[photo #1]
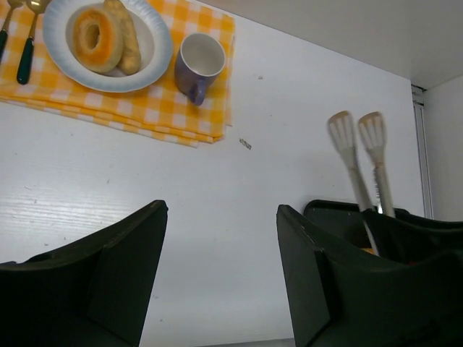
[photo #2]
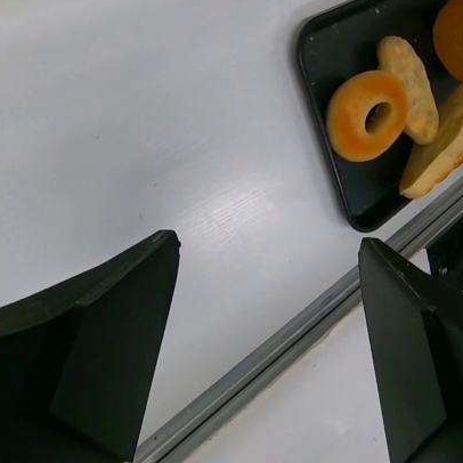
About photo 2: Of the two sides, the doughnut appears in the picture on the right.
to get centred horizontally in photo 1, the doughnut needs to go right.
